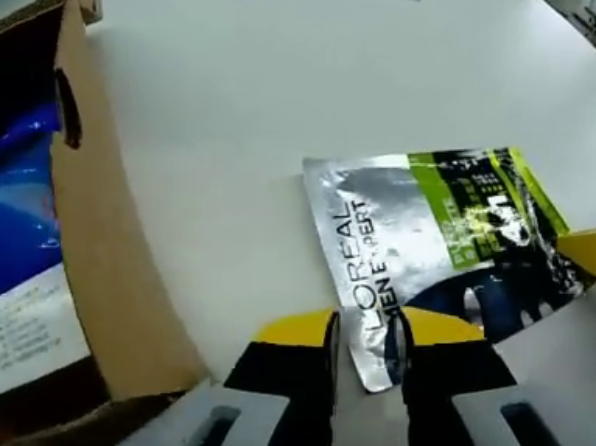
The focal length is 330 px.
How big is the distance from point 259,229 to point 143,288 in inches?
2.48

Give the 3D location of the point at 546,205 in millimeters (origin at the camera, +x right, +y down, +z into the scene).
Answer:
(163, -5, 173)

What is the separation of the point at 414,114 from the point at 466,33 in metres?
0.180

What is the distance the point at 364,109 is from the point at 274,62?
2.98 inches

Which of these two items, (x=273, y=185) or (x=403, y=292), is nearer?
(x=403, y=292)

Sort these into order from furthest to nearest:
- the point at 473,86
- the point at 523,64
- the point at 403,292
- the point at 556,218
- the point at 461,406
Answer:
1. the point at 523,64
2. the point at 473,86
3. the point at 556,218
4. the point at 403,292
5. the point at 461,406

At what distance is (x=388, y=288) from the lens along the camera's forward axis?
0.148m

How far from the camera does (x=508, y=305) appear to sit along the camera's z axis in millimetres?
143

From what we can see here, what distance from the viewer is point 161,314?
0.435ft

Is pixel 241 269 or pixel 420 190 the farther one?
pixel 420 190

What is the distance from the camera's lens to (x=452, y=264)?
15.3 cm

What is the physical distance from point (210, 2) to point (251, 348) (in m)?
0.299

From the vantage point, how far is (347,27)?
252 mm

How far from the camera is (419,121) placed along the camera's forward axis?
204mm

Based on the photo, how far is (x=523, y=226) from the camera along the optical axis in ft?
0.541

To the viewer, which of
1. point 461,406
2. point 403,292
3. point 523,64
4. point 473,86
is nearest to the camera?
point 461,406

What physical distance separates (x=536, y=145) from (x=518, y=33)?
0.244 meters

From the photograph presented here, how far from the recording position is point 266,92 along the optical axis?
20.2cm

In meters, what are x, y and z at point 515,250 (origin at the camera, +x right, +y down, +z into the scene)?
(0.121, 0.020, 0.157)

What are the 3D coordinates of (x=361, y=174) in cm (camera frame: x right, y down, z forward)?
(3.5, -2.6, 17.6)

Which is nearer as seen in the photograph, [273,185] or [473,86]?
[273,185]

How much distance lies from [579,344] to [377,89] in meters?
0.221

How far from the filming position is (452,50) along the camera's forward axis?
0.257 metres
